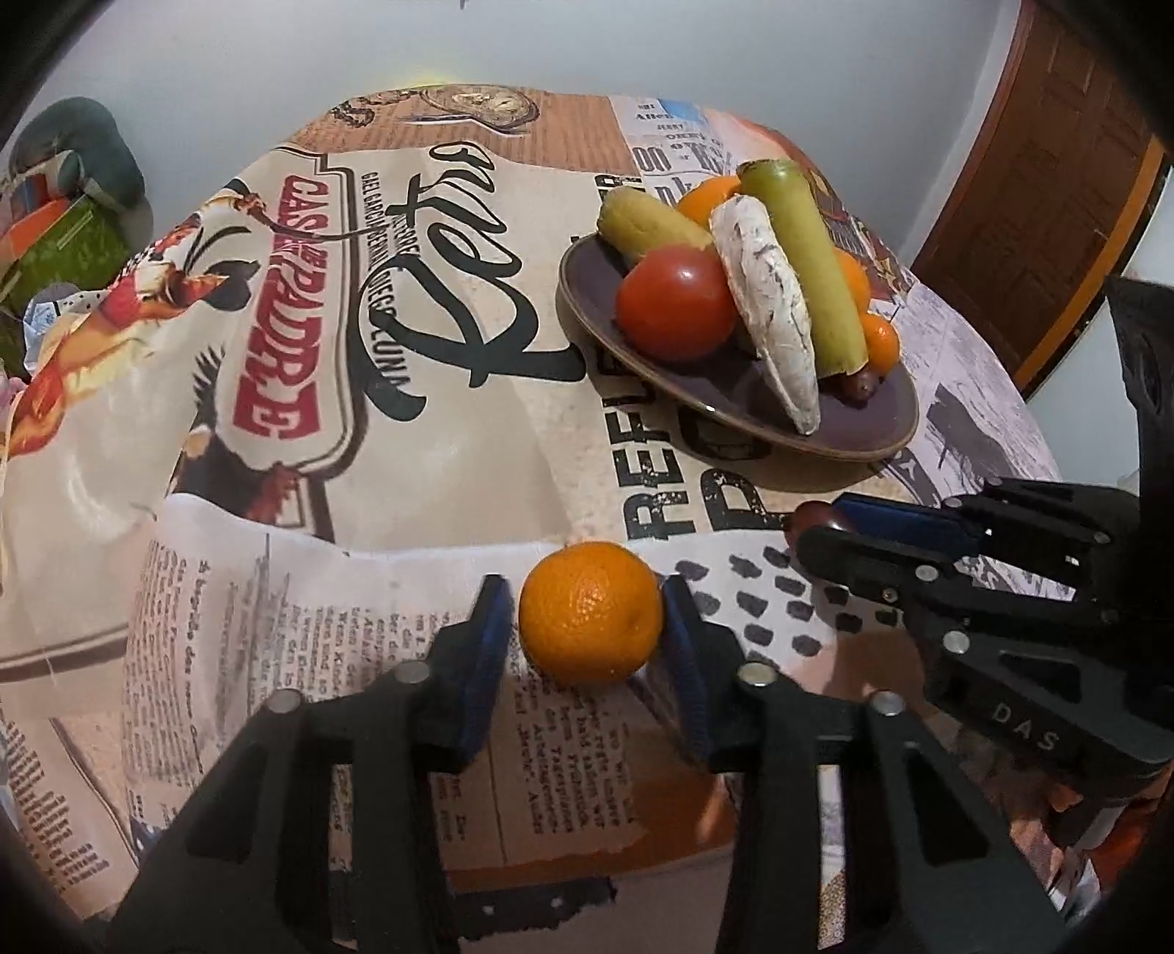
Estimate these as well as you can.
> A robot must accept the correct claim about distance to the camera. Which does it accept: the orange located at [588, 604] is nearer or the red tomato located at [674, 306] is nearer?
The orange is nearer
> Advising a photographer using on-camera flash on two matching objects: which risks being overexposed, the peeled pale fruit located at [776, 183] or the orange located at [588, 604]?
The orange
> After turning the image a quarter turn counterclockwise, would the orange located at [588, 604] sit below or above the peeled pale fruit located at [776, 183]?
Below
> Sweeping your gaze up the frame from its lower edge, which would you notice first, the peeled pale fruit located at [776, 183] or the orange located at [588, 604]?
The orange
